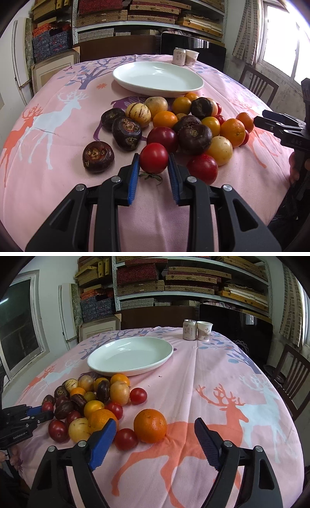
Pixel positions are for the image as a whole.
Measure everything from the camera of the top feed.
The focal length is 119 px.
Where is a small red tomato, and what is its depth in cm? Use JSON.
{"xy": [154, 162], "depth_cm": 10.4}
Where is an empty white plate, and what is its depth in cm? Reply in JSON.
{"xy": [157, 81], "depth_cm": 32.6}
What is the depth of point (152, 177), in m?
0.13
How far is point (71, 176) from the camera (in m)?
0.12
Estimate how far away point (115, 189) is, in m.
0.07
